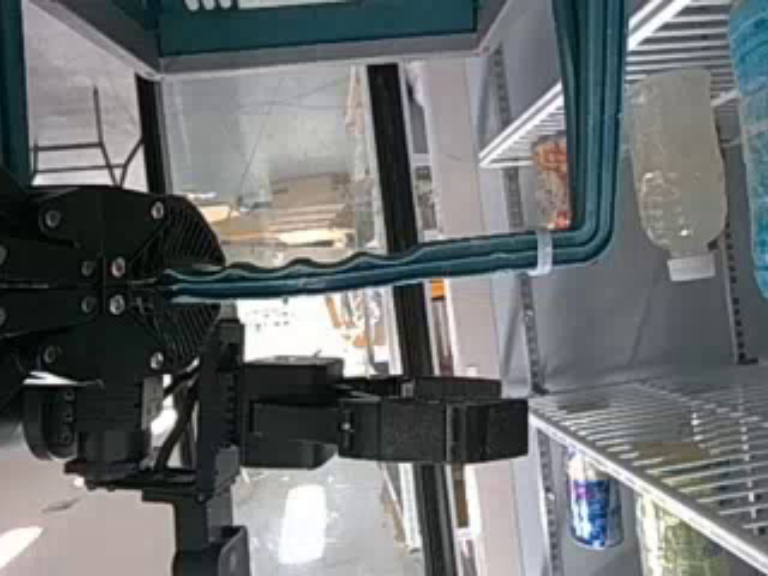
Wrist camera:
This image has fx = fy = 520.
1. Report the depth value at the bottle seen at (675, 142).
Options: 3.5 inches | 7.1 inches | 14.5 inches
14.5 inches
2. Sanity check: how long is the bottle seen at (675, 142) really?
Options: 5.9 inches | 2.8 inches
5.9 inches
